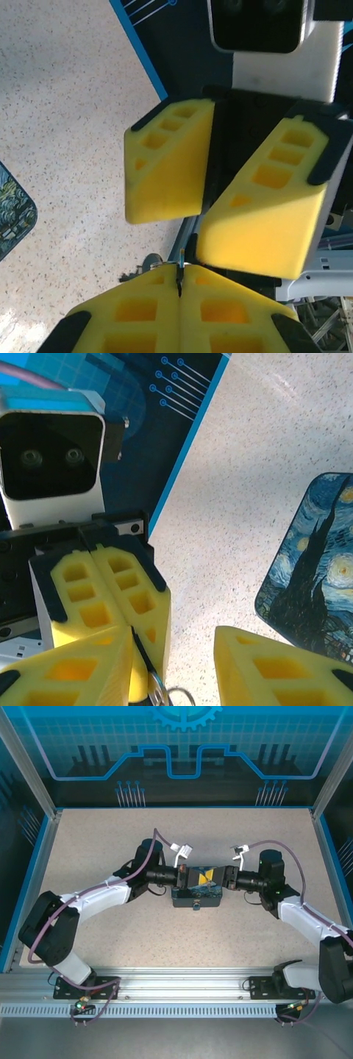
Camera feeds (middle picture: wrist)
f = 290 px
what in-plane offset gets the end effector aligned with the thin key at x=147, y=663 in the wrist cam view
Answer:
left by 0.9 cm; down by 1.2 cm
